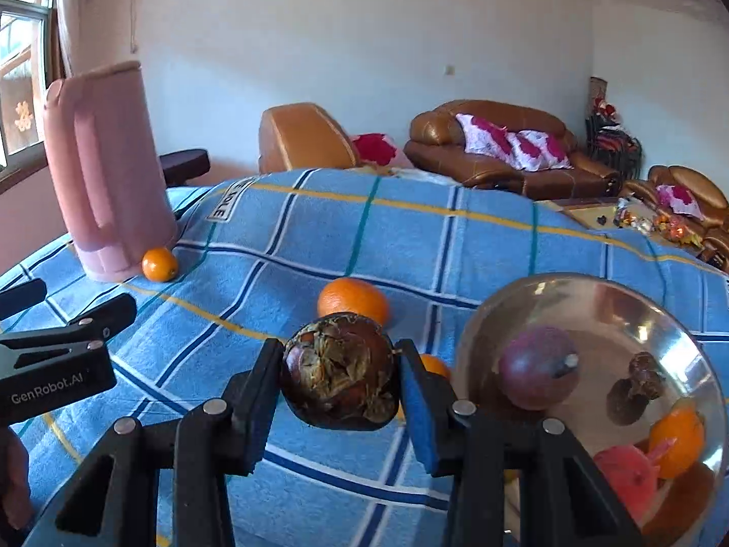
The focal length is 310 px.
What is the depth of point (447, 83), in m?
2.267
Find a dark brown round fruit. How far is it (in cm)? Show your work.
Pixel: (339, 372)
Opposite edges: (281, 371), (397, 371)
Size in the image = 397 - 281 = 116 px
True size: about 3.9 cm
Depth = focal length * true size / size in the image = 310 * 3.9 / 116 = 10.4 cm
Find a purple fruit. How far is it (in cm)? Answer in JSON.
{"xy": [537, 367], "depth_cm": 13.4}
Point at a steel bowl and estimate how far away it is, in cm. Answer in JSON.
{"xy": [600, 303], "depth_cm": 18.9}
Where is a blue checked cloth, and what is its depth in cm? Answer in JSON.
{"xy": [331, 502], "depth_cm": 12.0}
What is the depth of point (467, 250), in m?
0.249
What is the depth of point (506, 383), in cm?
15.2
